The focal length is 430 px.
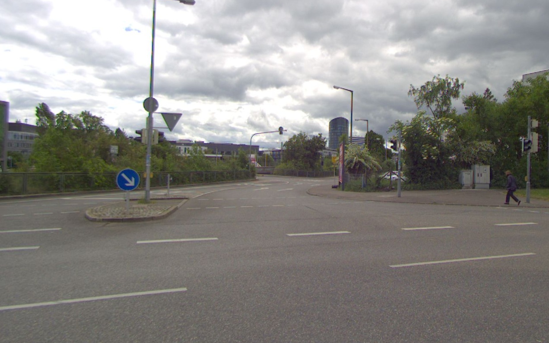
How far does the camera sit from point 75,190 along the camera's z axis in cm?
2537

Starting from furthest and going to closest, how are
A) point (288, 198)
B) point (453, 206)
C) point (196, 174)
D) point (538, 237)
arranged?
point (196, 174) > point (288, 198) > point (453, 206) > point (538, 237)

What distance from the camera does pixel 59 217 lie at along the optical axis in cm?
1203

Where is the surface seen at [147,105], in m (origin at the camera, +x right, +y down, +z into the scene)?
(-5.09, -2.60, 17.70)

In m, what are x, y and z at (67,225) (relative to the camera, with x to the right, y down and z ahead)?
(-4.72, 1.19, 10.32)

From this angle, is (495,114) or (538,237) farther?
(495,114)

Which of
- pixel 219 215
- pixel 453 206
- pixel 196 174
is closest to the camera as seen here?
pixel 219 215

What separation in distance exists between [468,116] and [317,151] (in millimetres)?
48846

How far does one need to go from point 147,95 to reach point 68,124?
507 inches

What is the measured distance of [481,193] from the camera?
20.3 m

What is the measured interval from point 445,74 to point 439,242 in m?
21.2

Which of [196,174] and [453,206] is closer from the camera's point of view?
[453,206]

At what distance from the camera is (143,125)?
1787cm

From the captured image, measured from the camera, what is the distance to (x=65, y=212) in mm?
13518

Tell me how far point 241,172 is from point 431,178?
28974mm

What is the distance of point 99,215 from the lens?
11.5 m

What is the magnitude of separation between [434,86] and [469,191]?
22.9 feet

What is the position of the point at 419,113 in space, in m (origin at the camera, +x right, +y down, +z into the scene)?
(8.41, -3.23, 23.96)

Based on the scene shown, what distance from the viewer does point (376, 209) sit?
14.5 m

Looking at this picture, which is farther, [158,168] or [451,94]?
[158,168]

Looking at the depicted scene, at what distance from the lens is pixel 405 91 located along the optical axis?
88.0 ft

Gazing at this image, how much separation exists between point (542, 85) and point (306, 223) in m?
28.6

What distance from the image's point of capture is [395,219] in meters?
11.5
